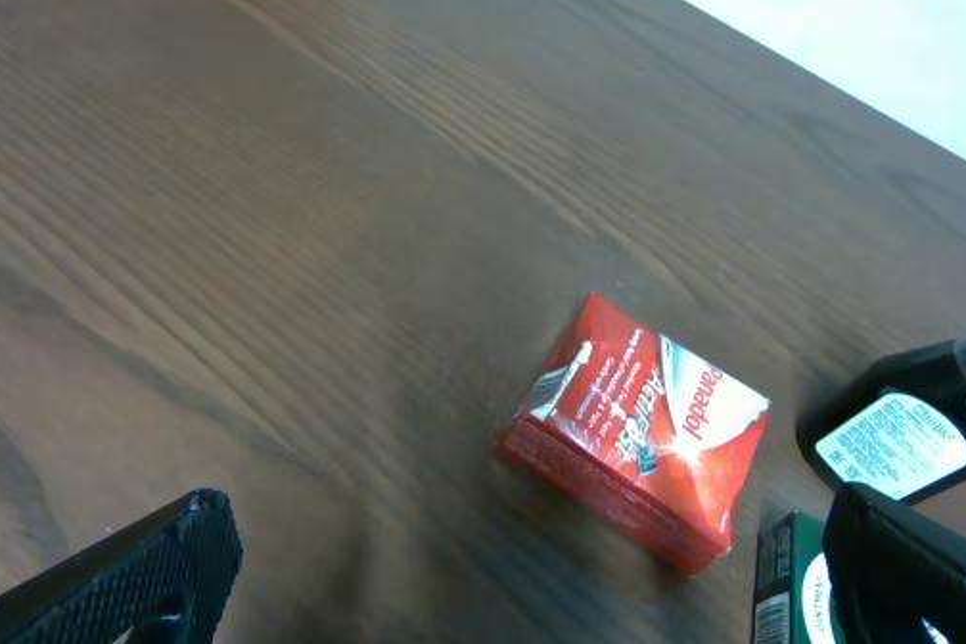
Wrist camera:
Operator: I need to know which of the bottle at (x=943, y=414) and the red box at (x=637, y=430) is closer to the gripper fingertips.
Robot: Closest is the red box.
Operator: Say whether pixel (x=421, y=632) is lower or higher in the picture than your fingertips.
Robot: Pixel (x=421, y=632) is lower in the picture.
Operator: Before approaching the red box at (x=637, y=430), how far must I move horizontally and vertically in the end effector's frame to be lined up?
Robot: Shift 4.3 cm right and 6.5 cm down.
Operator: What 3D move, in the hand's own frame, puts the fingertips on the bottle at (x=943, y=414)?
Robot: The gripper should go 15.5 cm right, 6.2 cm down and 11.1 cm forward.
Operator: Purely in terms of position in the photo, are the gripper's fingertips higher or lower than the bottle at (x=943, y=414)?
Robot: The gripper's fingertips are lower in the photo.
